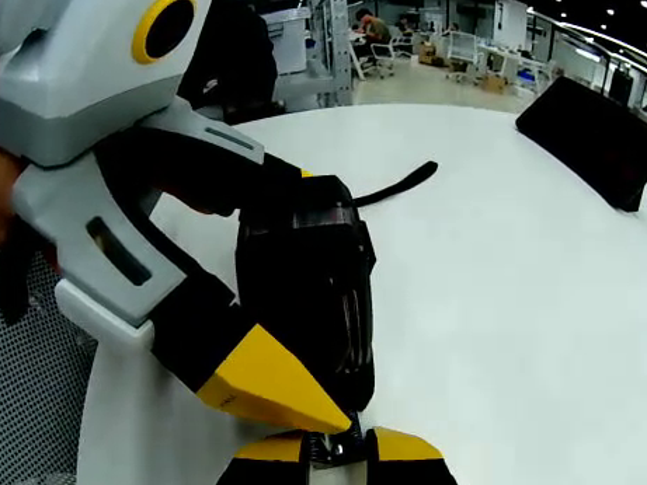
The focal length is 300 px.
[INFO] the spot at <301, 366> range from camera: 8.4 cm
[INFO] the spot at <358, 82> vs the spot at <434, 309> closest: The spot at <434, 309>
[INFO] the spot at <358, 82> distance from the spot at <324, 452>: 377.0 cm
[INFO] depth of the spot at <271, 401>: 7.5 cm
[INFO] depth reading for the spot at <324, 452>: 10.3 cm
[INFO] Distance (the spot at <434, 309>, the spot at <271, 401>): 12.0 cm
